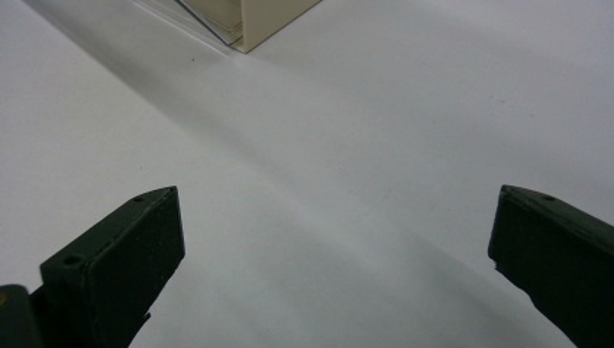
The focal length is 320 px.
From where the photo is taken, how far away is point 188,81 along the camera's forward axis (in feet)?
0.621

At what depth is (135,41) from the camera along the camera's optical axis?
8.63 inches

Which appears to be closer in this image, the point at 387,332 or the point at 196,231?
the point at 387,332

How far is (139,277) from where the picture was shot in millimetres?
69

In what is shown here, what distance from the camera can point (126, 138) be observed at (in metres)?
0.168

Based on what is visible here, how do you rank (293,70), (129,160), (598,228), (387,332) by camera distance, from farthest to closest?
(293,70)
(129,160)
(387,332)
(598,228)

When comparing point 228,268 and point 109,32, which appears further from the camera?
point 109,32

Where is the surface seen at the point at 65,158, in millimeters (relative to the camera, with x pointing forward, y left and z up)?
(164, 126, 8)

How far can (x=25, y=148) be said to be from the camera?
0.170 metres

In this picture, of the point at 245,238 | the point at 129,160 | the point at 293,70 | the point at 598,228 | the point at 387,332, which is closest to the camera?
the point at 598,228

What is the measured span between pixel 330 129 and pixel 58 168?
0.463ft

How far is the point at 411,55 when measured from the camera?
18.5 centimetres

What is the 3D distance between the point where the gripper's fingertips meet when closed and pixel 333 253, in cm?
2.7

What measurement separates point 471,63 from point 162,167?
176 mm

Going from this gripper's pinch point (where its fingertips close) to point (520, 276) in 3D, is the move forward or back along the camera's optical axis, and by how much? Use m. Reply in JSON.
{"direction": "back", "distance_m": 0.037}

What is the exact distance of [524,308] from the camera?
10.7 cm

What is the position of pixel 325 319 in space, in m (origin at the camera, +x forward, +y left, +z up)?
(0.111, -0.007, -0.051)

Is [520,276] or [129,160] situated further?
[129,160]

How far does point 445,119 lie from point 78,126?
19.8cm

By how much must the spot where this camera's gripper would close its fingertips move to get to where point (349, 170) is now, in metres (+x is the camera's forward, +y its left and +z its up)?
(0.032, -0.011, 0.008)

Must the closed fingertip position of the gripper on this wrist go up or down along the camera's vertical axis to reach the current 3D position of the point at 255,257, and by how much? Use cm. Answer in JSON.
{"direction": "down", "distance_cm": 2.7}

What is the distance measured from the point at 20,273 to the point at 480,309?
17.8cm

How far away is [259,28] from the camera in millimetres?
196

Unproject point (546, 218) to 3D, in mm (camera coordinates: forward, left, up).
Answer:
(65, -50, -9)

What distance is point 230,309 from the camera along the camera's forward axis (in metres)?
0.115

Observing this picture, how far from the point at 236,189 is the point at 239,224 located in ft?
0.058

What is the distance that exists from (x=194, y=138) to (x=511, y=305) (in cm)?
15.4
